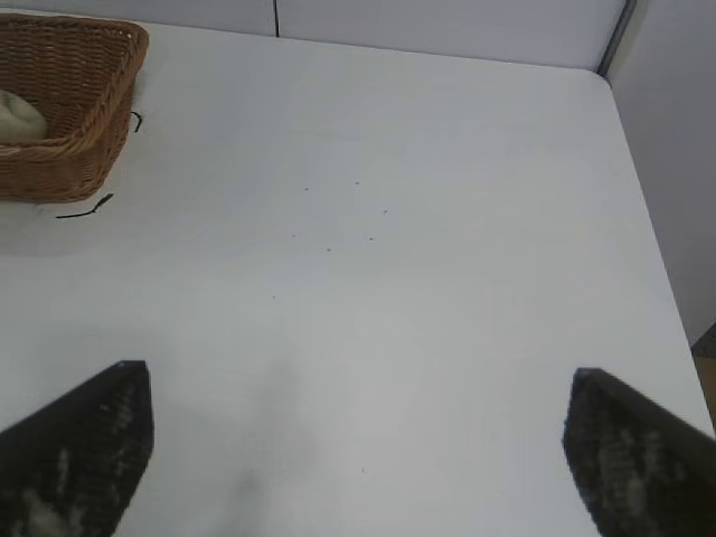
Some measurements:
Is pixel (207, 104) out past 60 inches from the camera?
no

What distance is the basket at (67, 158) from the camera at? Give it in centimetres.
44.0 centimetres

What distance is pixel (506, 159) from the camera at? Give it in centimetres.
58.0 centimetres

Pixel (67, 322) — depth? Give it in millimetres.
421 millimetres

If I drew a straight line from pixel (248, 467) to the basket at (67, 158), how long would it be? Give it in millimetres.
269 millimetres

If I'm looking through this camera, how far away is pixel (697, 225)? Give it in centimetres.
78.0 centimetres

